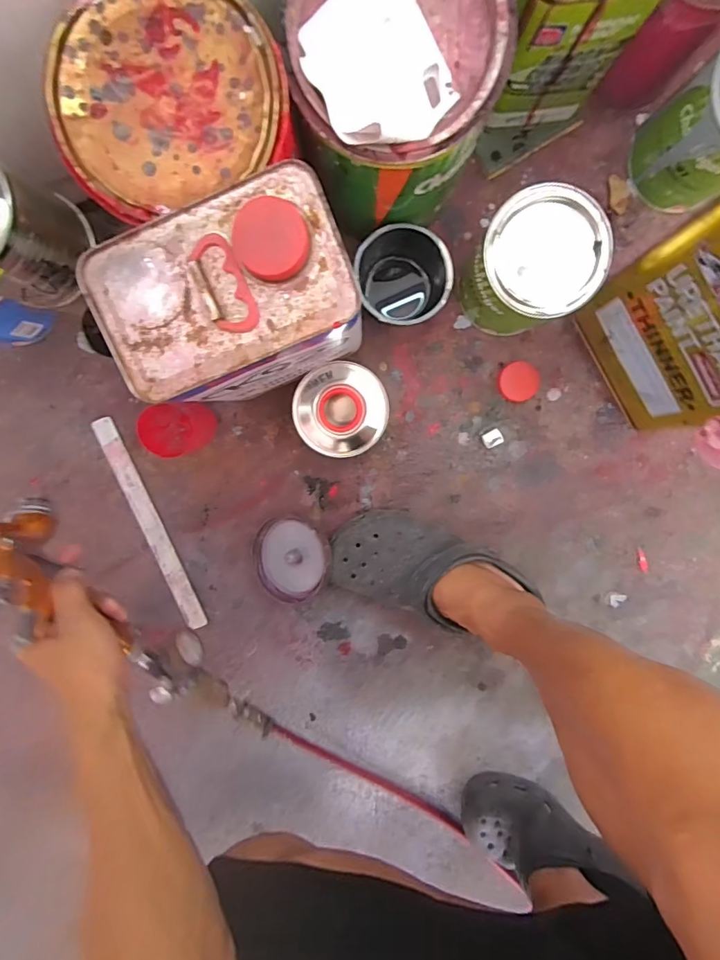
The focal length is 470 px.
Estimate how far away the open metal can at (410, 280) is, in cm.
49.9
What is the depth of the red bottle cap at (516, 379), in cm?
54.8
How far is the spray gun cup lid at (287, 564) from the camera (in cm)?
56.9
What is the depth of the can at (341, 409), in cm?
52.8
